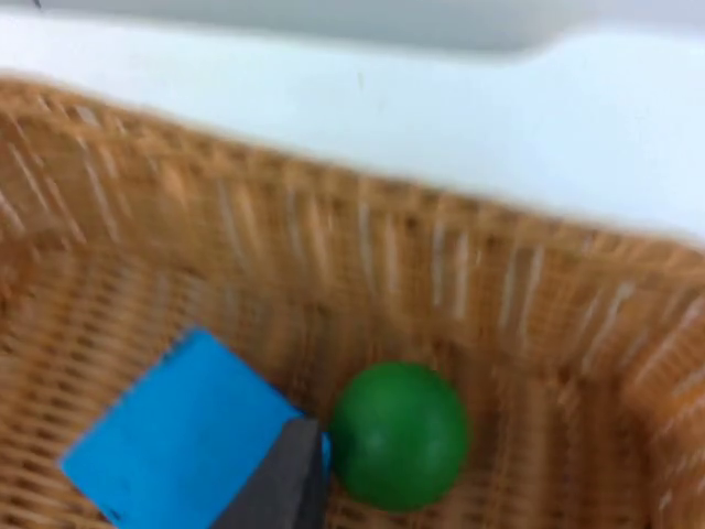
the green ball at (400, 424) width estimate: 41 mm
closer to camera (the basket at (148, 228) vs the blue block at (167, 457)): the blue block
